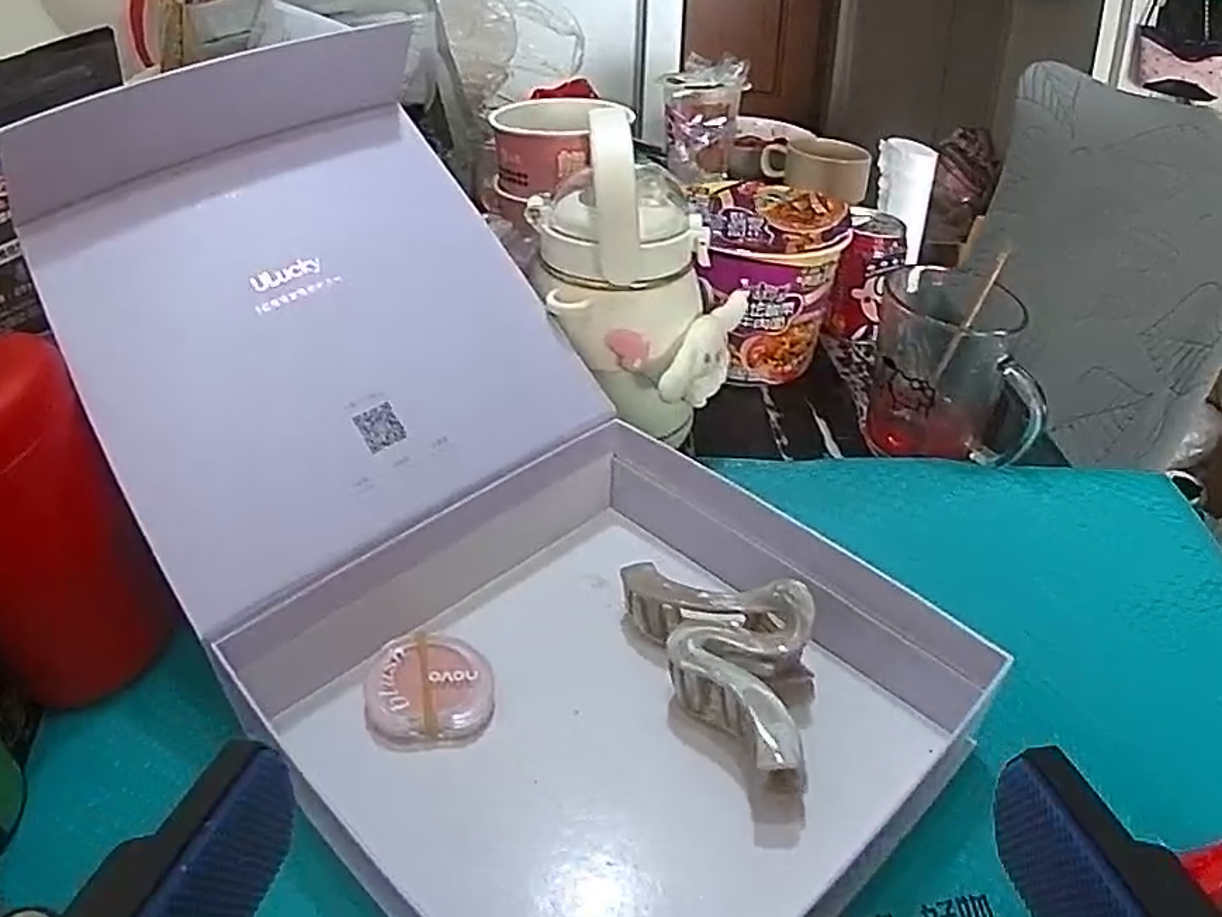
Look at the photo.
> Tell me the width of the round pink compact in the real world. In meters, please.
0.053 m
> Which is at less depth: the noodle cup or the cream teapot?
the cream teapot
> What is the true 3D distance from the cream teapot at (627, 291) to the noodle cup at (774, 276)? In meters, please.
0.134 m
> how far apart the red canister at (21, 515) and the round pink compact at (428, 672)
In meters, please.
0.181 m
